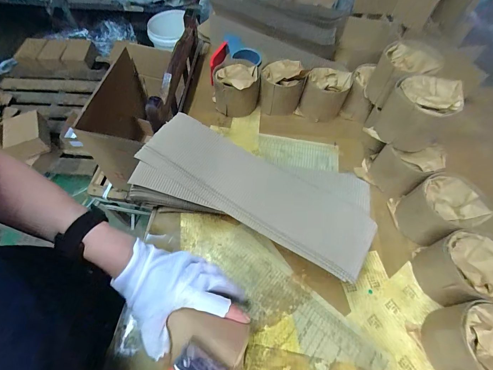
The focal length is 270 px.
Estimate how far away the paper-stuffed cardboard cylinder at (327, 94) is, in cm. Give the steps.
Endpoints: (333, 68), (316, 122)
True span ≈ 13.0 cm
Span in pixels = √((333 - 316)² + (122 - 68)²) = 57 px
Distance from the camera = focal length · true span / span in pixels = 270 · 13.0 / 57 = 61.6 cm
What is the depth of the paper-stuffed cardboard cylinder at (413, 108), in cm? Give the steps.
Endpoints: (381, 110), (462, 109)
True span ≈ 14.4 cm
Span in pixels = √((462 - 381)² + (110 - 109)²) = 81 px
Distance from the camera = focal length · true span / span in pixels = 270 · 14.4 / 81 = 48.0 cm
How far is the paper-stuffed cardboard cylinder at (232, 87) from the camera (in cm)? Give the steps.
Endpoints: (236, 59), (236, 117)
True span ≈ 14.0 cm
Span in pixels = 117 - 59 = 58 px
Distance from the camera = focal length · true span / span in pixels = 270 · 14.0 / 58 = 65.2 cm
